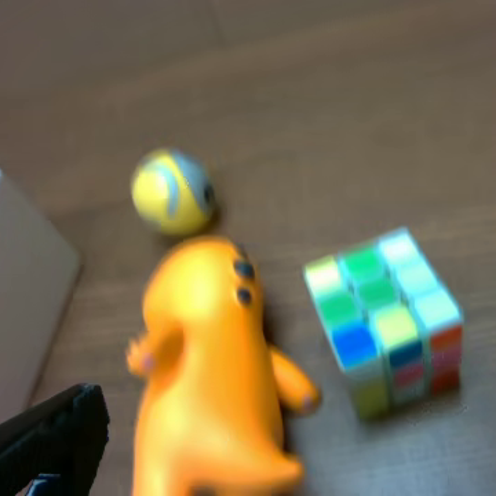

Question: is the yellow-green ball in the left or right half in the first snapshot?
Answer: left

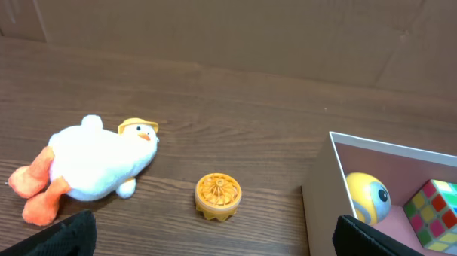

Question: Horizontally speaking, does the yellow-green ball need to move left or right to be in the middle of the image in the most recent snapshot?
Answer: left

